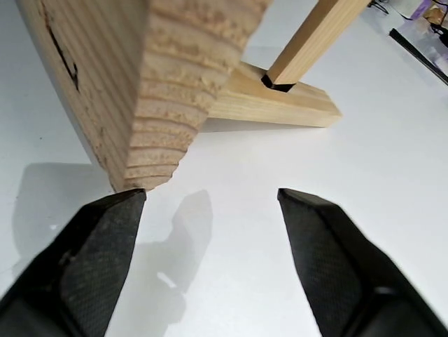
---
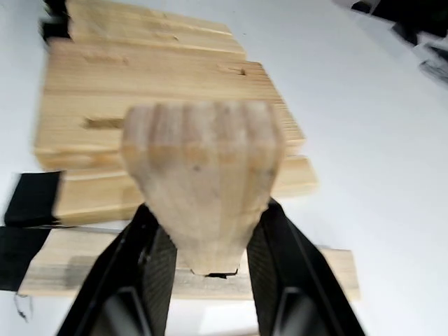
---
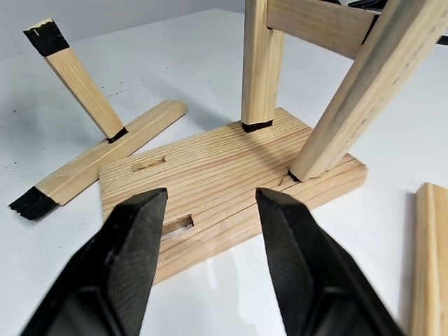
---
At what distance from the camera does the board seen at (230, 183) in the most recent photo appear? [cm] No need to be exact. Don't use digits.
Nineteen centimetres.
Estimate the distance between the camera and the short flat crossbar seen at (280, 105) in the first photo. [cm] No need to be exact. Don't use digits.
Sixteen centimetres.
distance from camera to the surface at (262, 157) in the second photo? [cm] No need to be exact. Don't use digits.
Five centimetres.
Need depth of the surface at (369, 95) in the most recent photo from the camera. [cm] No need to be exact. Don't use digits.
Twelve centimetres.
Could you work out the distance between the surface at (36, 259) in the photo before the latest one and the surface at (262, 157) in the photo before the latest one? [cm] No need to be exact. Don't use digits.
Fourteen centimetres.
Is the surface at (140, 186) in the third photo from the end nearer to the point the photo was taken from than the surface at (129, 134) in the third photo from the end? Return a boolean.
False
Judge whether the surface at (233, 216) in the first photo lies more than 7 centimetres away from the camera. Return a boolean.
True
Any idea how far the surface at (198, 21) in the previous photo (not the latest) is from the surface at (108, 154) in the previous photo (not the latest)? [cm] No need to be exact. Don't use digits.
Twenty-six centimetres.
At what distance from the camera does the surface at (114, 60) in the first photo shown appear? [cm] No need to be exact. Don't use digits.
Seven centimetres.
